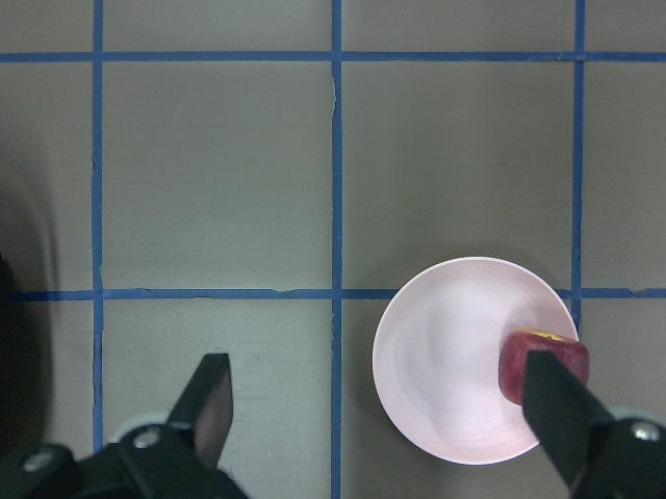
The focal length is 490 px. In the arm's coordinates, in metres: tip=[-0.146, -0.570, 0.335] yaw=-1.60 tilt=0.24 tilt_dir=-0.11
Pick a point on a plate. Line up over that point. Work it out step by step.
Plate: at (444, 324)
Where the gripper would land: (355, 296)
Gap right in the picture ≈ 0.088 m
Gap up in the picture ≈ -0.027 m
Picture right, in the arm's axes = (cos(yaw), sin(yaw)) = (cos(-1.60), sin(-1.60)) = (-0.029, -1.000)
Picture up, in the arm's axes = (-sin(yaw), cos(yaw)) = (1.000, -0.029)
Move = gap right · picture right + gap up · picture up = 0.088 · (-0.029, -1.000) + (-0.027) · (1.000, -0.029) = (-0.030, -0.087) m
Target = tip + move = (-0.146, -0.570) + (-0.030, -0.087) = (-0.176, -0.657) m
Distance to move = √((-0.030)² + (-0.087)²) = 0.092 m
Already lined up (within 0.02 m)? 0.092 ≥ 0.02, so no
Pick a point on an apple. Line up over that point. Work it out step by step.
Apple: at (523, 340)
Where the gripper would land: (355, 296)
Gap right in the picture ≈ 0.146 m
Gap up in the picture ≈ -0.036 m
Picture right, in the arm's axes = (cos(yaw), sin(yaw)) = (cos(-1.60), sin(-1.60)) = (-0.029, -1.000)
Picture up, in the arm's axes = (-sin(yaw), cos(yaw)) = (1.000, -0.029)
Move = gap right · picture right + gap up · picture up = 0.146 · (-0.029, -1.000) + (-0.036) · (1.000, -0.029) = (-0.040, -0.145) m
Target = tip + move = (-0.146, -0.570) + (-0.040, -0.145) = (-0.186, -0.715) m
Distance to move = √((-0.040)² + (-0.145)²) = 0.150 m
Already lined up (within 0.02 m)? 0.150 ≥ 0.02, so no
